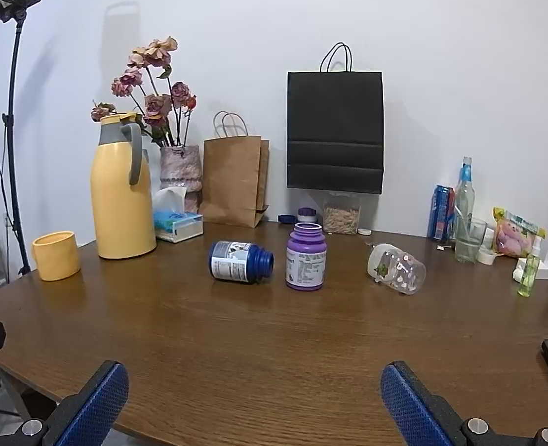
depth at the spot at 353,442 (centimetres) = 19
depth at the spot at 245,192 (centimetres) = 86
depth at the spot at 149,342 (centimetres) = 32
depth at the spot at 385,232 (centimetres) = 87
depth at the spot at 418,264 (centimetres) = 45
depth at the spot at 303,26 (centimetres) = 79
